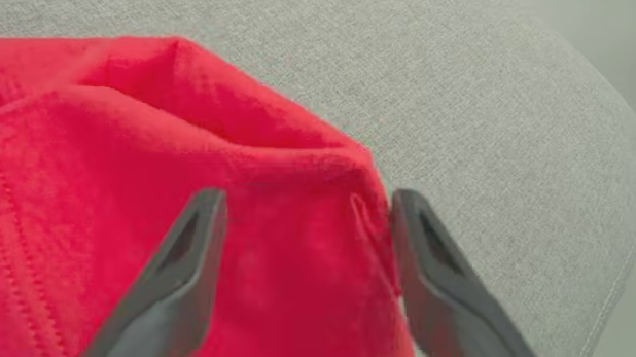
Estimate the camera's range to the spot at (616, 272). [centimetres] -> 34.1 cm
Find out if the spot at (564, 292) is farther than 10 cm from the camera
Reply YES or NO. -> YES
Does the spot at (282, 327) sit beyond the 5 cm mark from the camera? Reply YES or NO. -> YES
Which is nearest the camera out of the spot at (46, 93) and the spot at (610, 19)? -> the spot at (46, 93)
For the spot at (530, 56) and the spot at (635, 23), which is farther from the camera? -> the spot at (635, 23)
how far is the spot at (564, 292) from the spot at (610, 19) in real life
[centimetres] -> 126.5 cm
